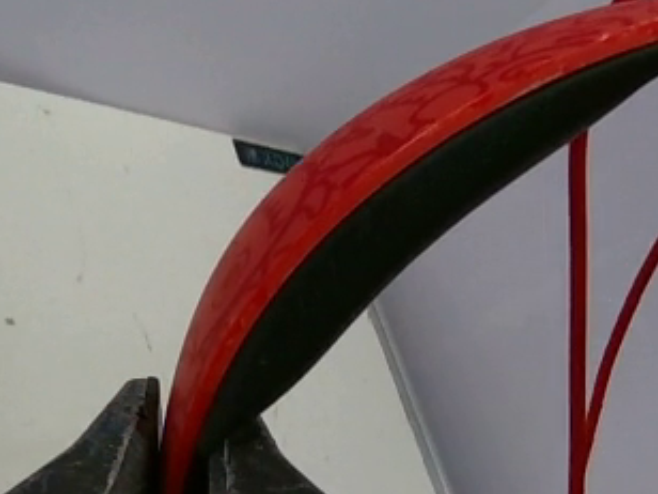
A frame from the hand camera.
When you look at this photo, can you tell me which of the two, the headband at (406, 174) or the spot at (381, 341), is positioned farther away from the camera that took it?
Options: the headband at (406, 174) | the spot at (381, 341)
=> the spot at (381, 341)
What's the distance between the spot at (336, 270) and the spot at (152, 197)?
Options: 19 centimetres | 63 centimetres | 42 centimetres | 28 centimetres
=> 63 centimetres
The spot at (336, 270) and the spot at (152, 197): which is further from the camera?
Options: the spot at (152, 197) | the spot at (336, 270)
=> the spot at (152, 197)
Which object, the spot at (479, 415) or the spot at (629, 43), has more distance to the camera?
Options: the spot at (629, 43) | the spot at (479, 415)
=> the spot at (479, 415)
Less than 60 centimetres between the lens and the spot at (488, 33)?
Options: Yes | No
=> No
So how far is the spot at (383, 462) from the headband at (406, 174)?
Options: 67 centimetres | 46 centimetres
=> 67 centimetres
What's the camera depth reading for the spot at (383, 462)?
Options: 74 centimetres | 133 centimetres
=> 74 centimetres
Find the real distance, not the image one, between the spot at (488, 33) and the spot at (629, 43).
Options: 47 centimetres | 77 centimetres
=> 77 centimetres
